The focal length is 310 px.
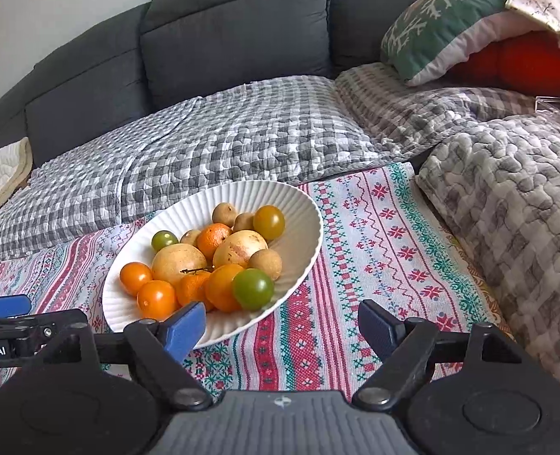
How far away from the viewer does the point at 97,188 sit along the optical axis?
429mm

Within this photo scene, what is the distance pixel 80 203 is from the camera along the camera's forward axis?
0.426 metres

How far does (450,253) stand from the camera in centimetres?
23.3

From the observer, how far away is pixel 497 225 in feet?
0.684

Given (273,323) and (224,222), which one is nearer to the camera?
(273,323)

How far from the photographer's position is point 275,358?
19.9 centimetres

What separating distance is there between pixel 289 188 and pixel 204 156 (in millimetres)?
165

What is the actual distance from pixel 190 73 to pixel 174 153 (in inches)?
18.71

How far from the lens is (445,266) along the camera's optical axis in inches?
8.88

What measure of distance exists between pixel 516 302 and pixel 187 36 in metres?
0.926

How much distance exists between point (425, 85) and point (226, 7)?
1.985 feet

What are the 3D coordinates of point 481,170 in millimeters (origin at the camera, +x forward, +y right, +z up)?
(236, 181, 52)

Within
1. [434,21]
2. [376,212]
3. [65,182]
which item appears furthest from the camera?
[65,182]

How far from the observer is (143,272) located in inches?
10.03

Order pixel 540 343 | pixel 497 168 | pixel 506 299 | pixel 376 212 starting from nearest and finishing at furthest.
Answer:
1. pixel 540 343
2. pixel 506 299
3. pixel 497 168
4. pixel 376 212

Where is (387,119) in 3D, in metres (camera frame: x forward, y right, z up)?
(0.391, 0.147, 0.148)

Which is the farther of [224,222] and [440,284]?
[224,222]

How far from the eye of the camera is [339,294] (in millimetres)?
234

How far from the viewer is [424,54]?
35.5cm

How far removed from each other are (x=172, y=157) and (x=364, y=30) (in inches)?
23.73

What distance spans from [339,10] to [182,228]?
28.27 inches

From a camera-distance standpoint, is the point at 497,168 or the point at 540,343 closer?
the point at 540,343

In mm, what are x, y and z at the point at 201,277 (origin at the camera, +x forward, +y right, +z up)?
(234, -61, -38)
